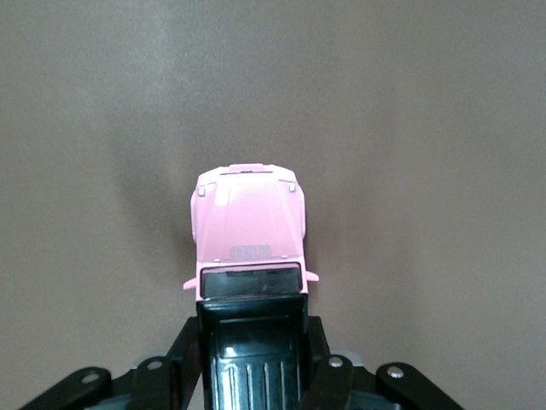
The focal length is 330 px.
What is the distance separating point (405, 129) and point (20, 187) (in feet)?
0.650

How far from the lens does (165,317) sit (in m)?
0.174

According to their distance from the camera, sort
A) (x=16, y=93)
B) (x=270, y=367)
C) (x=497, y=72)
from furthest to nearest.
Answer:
(x=497, y=72)
(x=16, y=93)
(x=270, y=367)

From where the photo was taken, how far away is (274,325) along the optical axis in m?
0.131

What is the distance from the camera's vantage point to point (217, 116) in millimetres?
167

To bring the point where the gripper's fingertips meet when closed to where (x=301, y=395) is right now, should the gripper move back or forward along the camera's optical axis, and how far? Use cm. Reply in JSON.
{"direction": "back", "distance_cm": 3.1}

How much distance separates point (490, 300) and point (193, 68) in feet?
0.684

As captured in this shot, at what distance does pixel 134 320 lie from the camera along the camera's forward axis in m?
0.172

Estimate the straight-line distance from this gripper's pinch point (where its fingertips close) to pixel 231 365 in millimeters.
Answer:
35

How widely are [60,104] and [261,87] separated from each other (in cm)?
9.8

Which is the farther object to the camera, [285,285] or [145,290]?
[145,290]

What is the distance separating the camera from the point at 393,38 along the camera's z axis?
17.1cm

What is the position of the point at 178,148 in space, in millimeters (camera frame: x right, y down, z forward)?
(-49, -30, 166)

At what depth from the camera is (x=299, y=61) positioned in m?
0.168

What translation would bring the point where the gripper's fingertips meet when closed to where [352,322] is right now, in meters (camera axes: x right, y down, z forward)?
(0.053, 0.001, 0.019)

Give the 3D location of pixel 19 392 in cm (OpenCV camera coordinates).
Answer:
(-13.2, 9.5, 17.0)

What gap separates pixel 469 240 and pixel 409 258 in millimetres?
37

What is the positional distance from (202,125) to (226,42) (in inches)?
1.69

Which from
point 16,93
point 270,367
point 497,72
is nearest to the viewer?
point 270,367

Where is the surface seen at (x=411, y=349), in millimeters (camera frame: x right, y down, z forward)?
(78, 81, 189)

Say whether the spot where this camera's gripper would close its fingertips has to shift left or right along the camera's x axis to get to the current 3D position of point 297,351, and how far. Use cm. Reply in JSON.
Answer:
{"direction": "right", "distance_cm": 1.9}

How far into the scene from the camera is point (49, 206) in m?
0.163

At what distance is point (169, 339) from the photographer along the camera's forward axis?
0.175 meters

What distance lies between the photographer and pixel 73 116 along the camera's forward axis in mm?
160

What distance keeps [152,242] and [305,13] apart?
140 mm

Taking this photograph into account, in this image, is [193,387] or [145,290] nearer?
[193,387]
